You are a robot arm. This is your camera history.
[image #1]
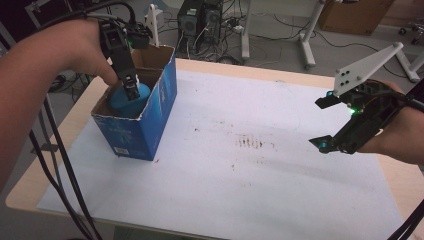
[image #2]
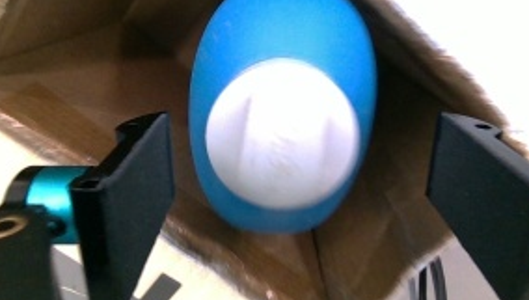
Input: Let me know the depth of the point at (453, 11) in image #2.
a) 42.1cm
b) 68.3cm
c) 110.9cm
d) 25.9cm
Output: d) 25.9cm
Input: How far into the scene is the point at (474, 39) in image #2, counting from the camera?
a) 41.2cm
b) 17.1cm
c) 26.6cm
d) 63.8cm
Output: c) 26.6cm
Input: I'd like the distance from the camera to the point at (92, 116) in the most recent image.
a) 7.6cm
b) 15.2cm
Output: b) 15.2cm
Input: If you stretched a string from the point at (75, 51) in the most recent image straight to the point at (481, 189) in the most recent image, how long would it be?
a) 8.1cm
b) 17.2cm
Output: b) 17.2cm
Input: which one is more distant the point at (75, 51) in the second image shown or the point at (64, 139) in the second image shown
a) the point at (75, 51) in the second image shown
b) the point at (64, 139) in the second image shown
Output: a) the point at (75, 51) in the second image shown
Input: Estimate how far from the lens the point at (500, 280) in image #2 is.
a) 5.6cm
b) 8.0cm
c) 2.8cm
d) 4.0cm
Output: b) 8.0cm
